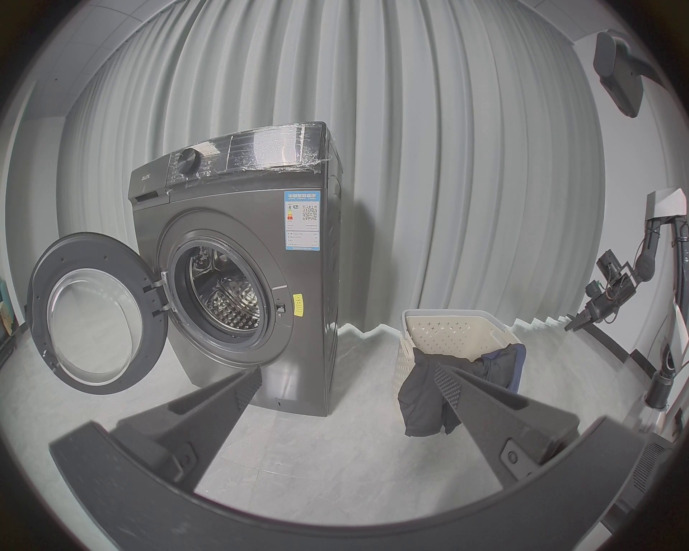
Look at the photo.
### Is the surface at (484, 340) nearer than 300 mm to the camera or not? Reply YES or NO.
NO

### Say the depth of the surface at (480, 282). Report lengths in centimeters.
The depth is 91.5 cm.

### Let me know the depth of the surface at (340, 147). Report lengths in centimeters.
72.8 cm, roughly.

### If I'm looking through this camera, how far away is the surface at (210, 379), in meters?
It's roughly 0.544 m from the lens.

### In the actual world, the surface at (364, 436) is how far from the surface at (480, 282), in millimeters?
About 958 mm, straight-line.

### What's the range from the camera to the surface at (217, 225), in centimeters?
35.2 cm, roughly.

